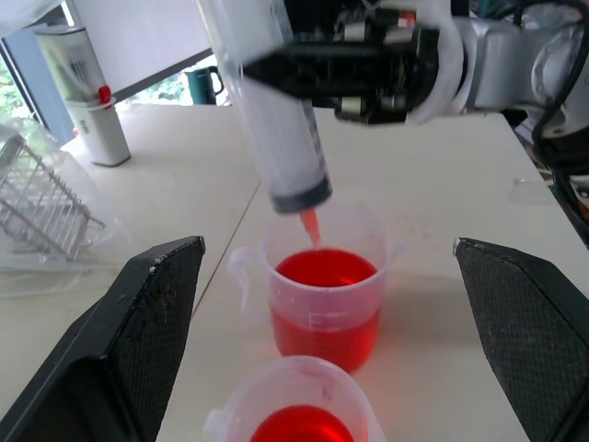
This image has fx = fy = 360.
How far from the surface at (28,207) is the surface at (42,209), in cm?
1.7 centimetres
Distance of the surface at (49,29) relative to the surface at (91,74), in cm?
6.7 centimetres
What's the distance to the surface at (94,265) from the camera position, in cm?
38.2 centimetres
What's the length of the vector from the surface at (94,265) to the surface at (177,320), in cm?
35.4 centimetres
